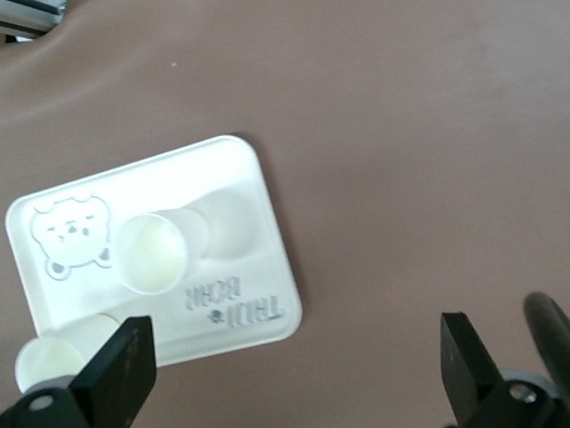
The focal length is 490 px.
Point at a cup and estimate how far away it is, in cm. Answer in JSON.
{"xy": [159, 246], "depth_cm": 45.0}
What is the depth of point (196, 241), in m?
0.481
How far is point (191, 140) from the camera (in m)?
0.520
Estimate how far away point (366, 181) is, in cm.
49.3
